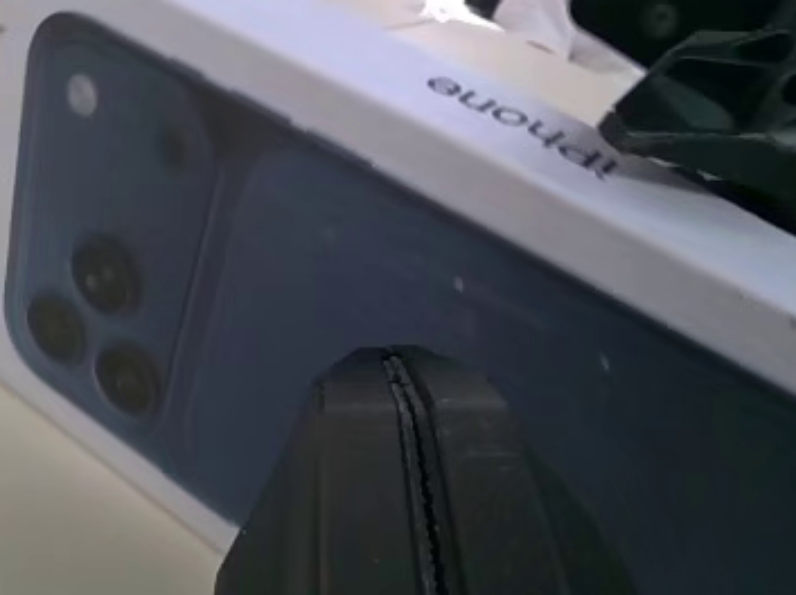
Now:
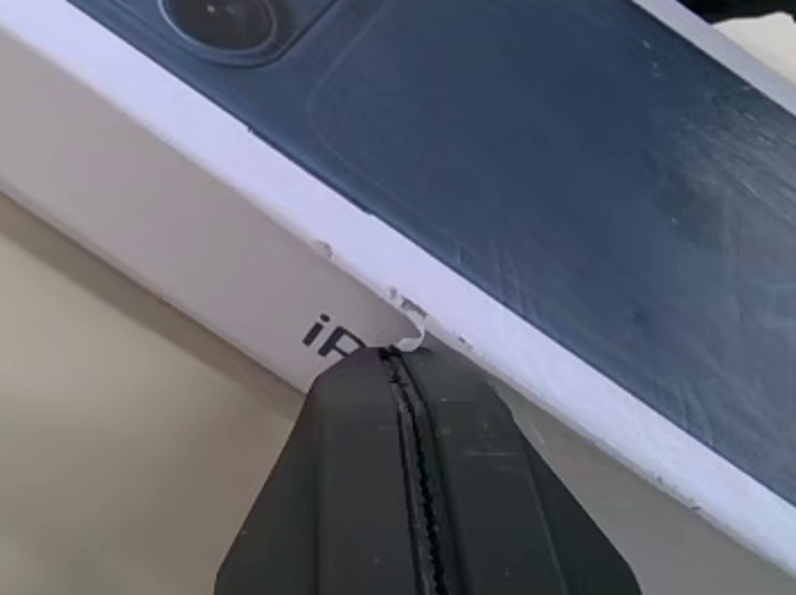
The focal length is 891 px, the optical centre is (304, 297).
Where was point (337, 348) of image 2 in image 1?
hidden
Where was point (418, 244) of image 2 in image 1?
hidden
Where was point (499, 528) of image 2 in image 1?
on the gripper
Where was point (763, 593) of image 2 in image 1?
out of view
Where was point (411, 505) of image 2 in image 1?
on the gripper
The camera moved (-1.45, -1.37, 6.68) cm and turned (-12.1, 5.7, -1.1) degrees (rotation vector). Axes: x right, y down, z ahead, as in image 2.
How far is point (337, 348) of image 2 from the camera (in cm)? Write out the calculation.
Match in image 1: hidden, so can't triangulate
Depth ~ 10.9 cm
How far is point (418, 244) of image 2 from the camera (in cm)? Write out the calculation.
Match in image 1: hidden, so can't triangulate
Depth ~ 10.4 cm
